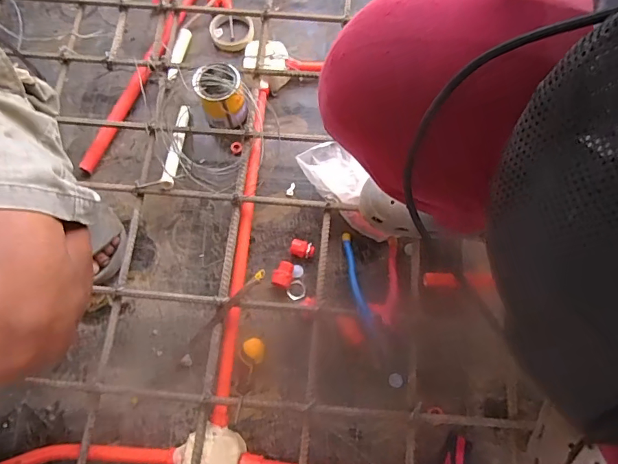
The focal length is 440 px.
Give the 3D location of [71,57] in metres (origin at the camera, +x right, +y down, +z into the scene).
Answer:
(-0.464, -0.342, 0.865)

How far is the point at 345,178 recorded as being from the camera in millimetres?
765

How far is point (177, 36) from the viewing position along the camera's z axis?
923 mm

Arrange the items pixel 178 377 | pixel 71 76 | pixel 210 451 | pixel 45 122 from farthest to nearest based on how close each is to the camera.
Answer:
pixel 71 76
pixel 178 377
pixel 210 451
pixel 45 122

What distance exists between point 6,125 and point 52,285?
203mm

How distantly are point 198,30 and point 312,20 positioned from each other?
0.809ft

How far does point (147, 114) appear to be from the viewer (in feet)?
2.887

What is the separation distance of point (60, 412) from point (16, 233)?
18.61 inches

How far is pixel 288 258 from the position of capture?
796mm

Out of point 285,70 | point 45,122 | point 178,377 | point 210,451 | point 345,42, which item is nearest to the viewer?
point 345,42

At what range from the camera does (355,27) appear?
1.245 ft

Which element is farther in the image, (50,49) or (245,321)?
(50,49)

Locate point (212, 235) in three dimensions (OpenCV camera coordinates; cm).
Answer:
(-17.8, 0.7, 81.7)

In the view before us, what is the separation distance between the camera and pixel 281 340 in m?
0.753

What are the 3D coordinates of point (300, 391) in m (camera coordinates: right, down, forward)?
(-0.014, 0.260, 0.721)

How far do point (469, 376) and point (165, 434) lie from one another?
508mm

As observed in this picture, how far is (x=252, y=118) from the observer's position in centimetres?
80.7

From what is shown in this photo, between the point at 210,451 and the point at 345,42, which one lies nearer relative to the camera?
the point at 345,42

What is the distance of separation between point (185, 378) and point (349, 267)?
0.329 m

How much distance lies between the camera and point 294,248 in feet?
2.560

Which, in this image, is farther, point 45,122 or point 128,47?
point 128,47

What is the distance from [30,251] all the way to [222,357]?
37.5 centimetres

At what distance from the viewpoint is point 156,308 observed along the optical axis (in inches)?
30.43
